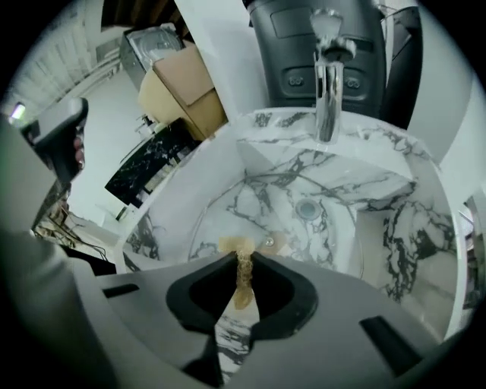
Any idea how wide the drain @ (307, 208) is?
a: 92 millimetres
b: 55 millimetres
b
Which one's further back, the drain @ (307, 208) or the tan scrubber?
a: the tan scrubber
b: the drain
b
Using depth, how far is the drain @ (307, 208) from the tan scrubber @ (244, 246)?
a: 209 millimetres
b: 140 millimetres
a
